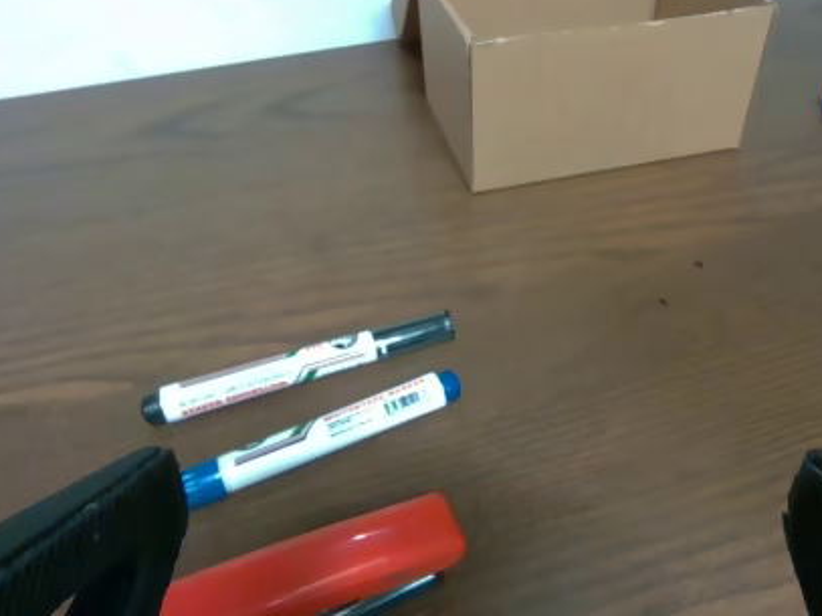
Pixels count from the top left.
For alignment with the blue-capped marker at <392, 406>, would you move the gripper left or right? Left, I think.
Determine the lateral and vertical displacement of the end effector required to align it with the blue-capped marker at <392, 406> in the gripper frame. Shift 3.6 centimeters left and 10.6 centimeters down.
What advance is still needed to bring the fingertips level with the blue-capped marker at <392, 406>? The blue-capped marker at <392, 406> is 14.8 centimeters ahead.
